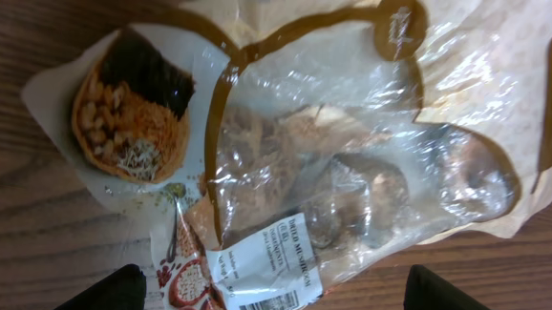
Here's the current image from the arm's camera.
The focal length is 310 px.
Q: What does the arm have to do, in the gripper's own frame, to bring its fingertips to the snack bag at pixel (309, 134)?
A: 15mm to the right, 35mm up and 37mm forward
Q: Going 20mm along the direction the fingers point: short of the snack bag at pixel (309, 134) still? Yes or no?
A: yes
